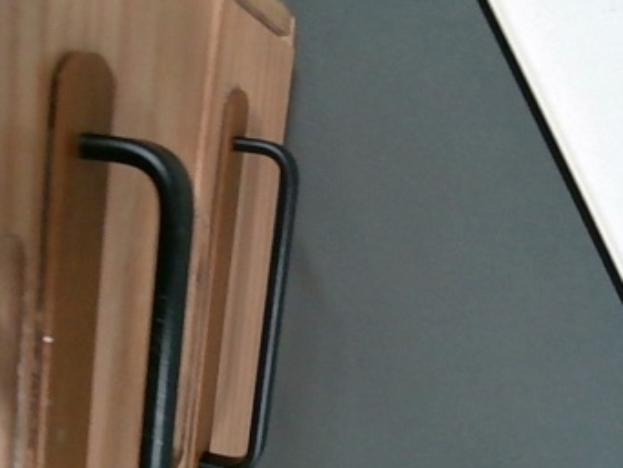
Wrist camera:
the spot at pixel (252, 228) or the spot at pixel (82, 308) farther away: The spot at pixel (252, 228)
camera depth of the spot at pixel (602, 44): 419 mm
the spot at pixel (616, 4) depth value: 416 mm
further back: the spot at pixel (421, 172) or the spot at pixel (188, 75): The spot at pixel (421, 172)
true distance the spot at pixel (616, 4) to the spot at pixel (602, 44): 23 mm
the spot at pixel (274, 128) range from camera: 413 mm
